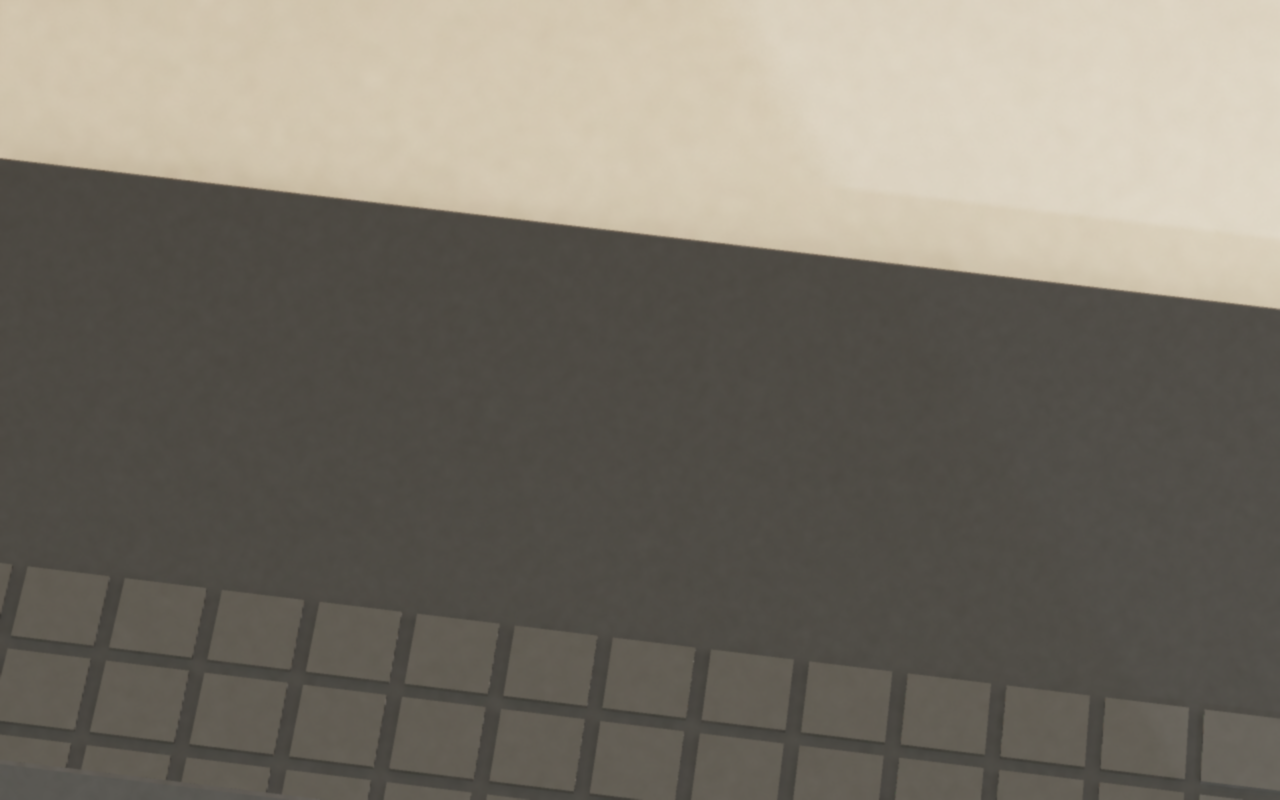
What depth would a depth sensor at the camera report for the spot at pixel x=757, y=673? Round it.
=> 84 centimeters
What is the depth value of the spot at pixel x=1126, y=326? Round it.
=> 90 centimeters
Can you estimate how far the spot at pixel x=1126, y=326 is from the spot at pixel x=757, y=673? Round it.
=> 11 centimeters
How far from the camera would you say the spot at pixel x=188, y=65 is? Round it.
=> 94 centimeters
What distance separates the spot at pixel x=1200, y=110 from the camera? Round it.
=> 95 centimeters
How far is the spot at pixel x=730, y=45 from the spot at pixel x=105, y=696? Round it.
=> 21 centimeters
